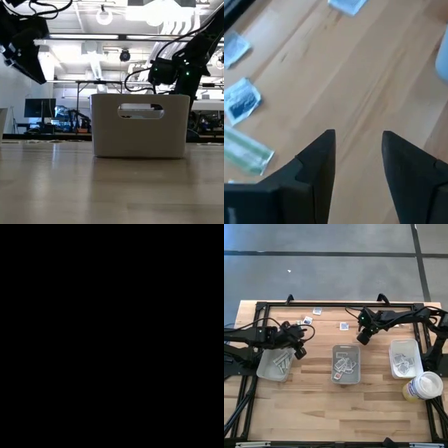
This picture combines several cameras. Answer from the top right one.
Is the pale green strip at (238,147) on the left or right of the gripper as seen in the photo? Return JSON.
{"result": "left"}
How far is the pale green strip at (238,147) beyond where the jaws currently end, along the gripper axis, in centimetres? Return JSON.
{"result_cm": 13.1}
